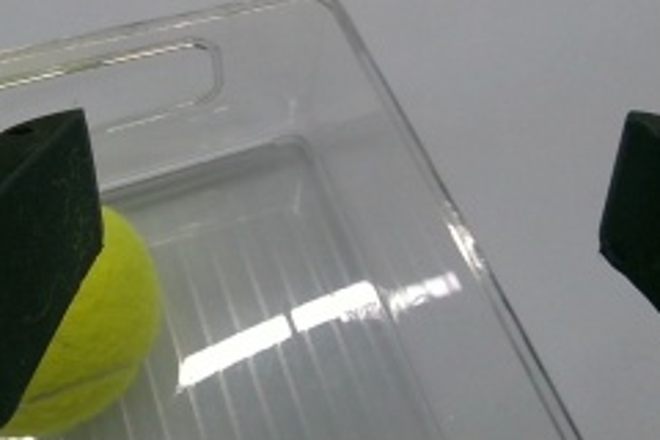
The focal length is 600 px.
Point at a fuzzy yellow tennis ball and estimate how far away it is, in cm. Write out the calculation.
Location: (105, 336)
Endpoints: (55, 432), (142, 245)
Size in the image = sqrt((142 - 55)^2 + (432 - 245)^2) = 206 px
Physical size ≈ 5.1 cm
Distance from the camera = focal length * physical size / size in the image = 600 * 5.1 / 206 = 14.9 cm
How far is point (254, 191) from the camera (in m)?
0.227
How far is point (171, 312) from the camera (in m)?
0.202
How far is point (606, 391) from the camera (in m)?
0.198
